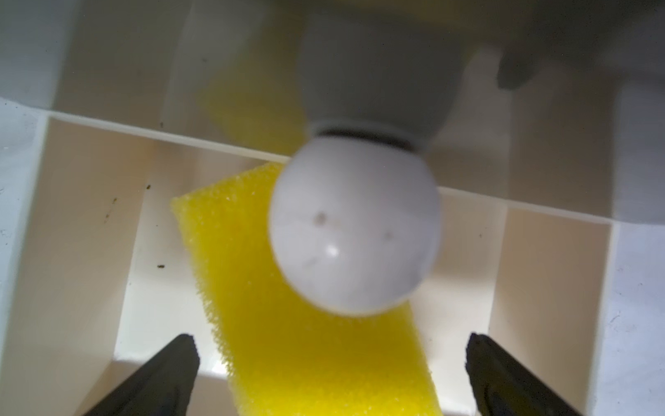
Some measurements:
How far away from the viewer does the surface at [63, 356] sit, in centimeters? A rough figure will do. 11
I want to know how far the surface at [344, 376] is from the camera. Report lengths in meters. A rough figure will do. 0.10
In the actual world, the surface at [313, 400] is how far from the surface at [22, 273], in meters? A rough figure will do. 0.10
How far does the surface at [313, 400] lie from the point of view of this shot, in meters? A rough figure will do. 0.10
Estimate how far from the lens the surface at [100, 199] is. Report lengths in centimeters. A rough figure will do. 11
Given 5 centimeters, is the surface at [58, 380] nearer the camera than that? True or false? false
